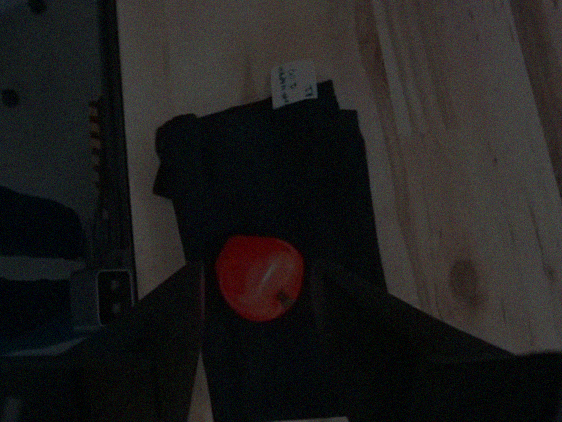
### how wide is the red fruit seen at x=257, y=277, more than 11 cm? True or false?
False

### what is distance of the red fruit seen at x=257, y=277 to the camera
The camera is separated from the red fruit seen at x=257, y=277 by 24 cm.

